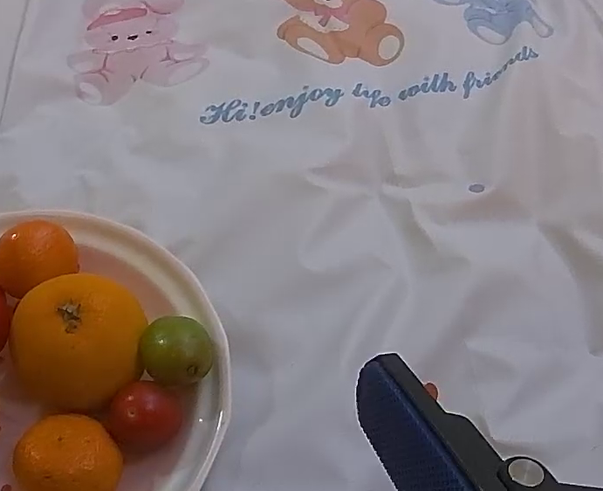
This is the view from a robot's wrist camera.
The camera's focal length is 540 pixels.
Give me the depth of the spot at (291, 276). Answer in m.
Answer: Approx. 0.275 meters
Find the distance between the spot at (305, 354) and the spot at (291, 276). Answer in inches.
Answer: Approx. 1.7 inches
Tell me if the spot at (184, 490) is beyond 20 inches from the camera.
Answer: No
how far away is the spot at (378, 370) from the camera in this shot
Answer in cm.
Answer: Approx. 11.0 centimeters
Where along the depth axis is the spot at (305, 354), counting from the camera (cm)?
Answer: Approx. 24.9 centimeters
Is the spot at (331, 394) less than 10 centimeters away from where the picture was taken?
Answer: No
